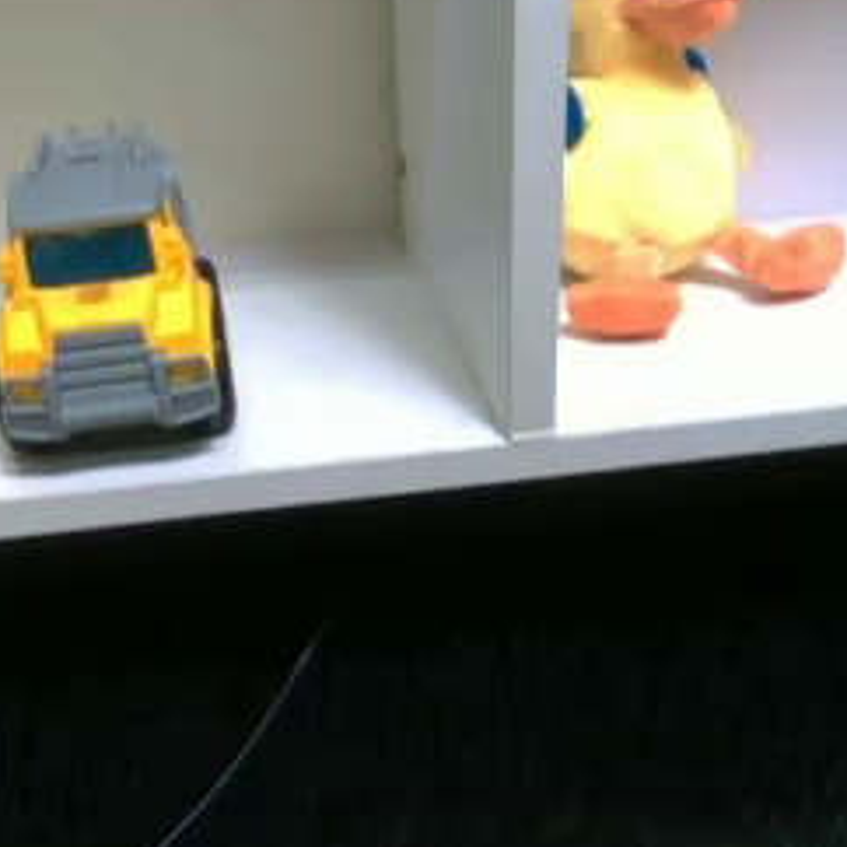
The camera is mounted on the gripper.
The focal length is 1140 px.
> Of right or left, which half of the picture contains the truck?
left
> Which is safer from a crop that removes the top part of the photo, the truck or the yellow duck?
the truck
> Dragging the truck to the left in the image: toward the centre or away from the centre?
away from the centre
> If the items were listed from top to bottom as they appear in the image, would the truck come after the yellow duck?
yes
